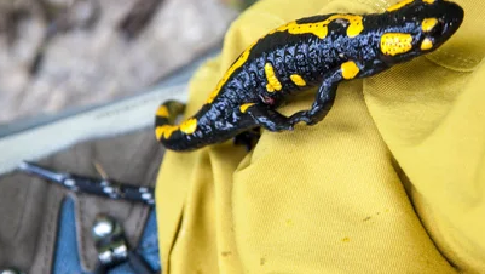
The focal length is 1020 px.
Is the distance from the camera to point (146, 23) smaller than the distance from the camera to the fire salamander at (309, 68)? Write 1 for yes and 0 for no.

0

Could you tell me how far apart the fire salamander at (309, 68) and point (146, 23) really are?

Approx. 28.2 centimeters

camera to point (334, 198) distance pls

Approx. 33.7 centimeters

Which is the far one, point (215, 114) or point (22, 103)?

Point (22, 103)

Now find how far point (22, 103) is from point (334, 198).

Approx. 34.1 centimeters

